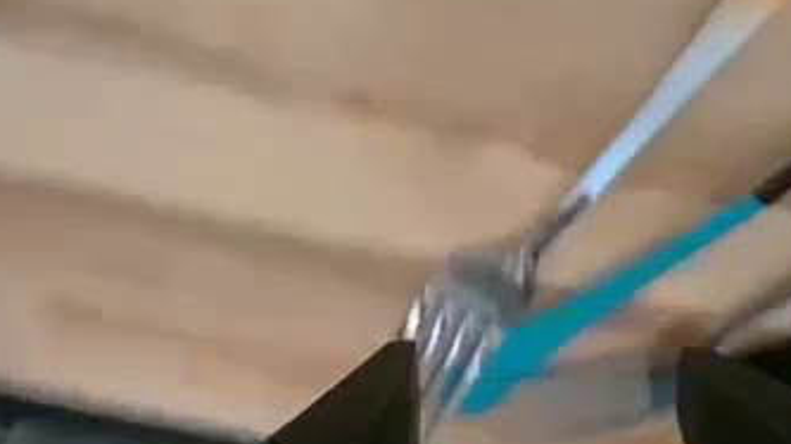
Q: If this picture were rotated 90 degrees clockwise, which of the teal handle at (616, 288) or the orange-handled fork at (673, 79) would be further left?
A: The teal handle.
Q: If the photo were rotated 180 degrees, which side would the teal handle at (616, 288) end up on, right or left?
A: Left.
